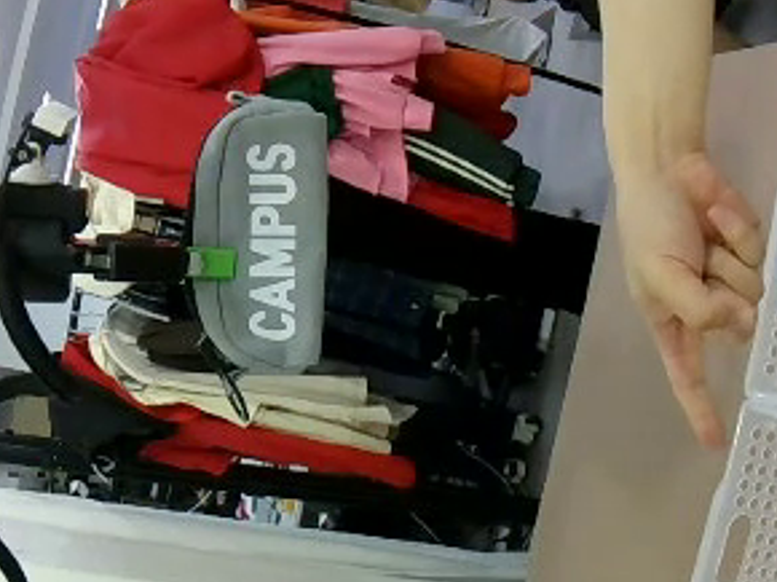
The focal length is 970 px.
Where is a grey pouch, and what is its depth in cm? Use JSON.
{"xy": [261, 183], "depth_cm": 70.6}
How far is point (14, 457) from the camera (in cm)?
217.4
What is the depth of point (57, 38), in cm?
584.4
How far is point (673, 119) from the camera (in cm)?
50.8
